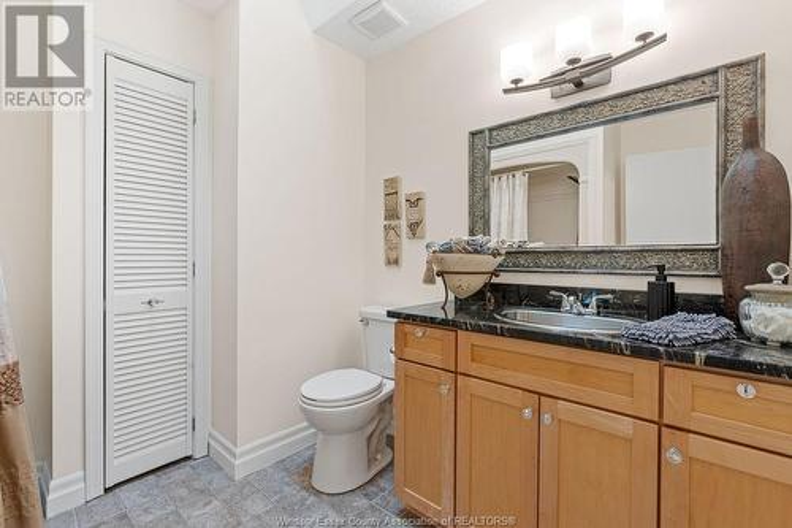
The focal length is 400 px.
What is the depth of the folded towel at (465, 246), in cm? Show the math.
Opposite edges: (426, 244), (504, 246)
Actual size ≈ 33.8 cm
Apparent size = √((504 - 426)² + (246 - 244)²) = 78 px
Distance from the camera = focal length · actual size / apparent size = 400 · 33.8 / 78 = 173.3 cm
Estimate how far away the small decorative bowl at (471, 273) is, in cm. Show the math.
Opposite edges: (430, 257), (503, 258)
Actual size ≈ 31.7 cm
Apparent size = √((503 - 430)² + (258 - 257)²) = 73 px
Distance from the camera = focal length · actual size / apparent size = 400 · 31.7 / 73 = 173.7 cm
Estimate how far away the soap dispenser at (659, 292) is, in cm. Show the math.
Opposite edges: (660, 264), (660, 318)
Actual size ≈ 18.4 cm
Apparent size = 318 - 264 = 54 px
Distance from the camera = focal length · actual size / apparent size = 400 · 18.4 / 54 = 136.3 cm
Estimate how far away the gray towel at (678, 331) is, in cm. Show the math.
Opposite edges: (620, 332), (736, 332)
Actual size ≈ 31.8 cm
Apparent size = 736 - 620 = 116 px
Distance from the camera = focal length · actual size / apparent size = 400 · 31.8 / 116 = 109.7 cm
